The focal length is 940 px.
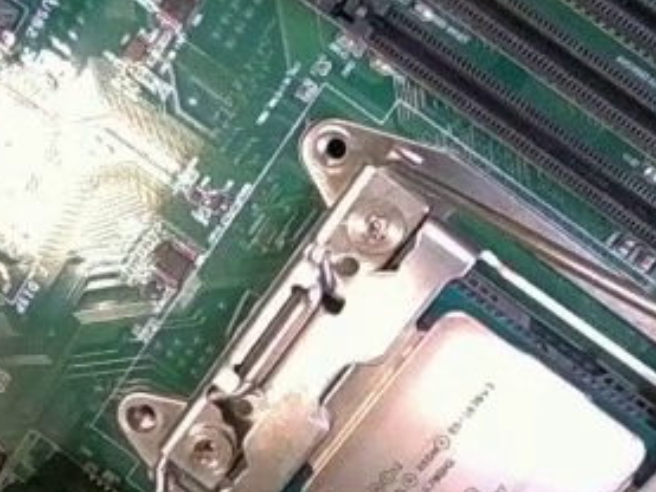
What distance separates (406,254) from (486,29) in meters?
0.03

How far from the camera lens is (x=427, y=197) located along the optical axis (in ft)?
0.48

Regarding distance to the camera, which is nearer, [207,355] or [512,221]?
[512,221]

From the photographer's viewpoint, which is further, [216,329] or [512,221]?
[216,329]

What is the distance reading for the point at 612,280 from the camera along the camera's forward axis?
0.408ft

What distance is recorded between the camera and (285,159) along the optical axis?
0.15 meters

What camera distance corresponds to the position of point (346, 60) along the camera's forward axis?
0.15 m

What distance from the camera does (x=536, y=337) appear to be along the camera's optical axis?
14.7 centimetres

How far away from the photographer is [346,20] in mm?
132

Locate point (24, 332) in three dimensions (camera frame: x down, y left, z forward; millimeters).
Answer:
(15, 53, 159)

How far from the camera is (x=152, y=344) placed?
157 millimetres

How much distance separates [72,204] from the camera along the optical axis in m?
0.15

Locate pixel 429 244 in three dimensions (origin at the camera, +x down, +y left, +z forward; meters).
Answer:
(0.000, -0.015, 0.142)

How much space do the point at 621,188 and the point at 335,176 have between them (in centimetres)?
4.1

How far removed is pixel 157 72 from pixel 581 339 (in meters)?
0.08

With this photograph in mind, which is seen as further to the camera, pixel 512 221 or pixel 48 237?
pixel 48 237

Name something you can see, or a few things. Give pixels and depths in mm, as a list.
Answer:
- motherboard (29,190): 155 mm
- cpu (479,474): 147 mm
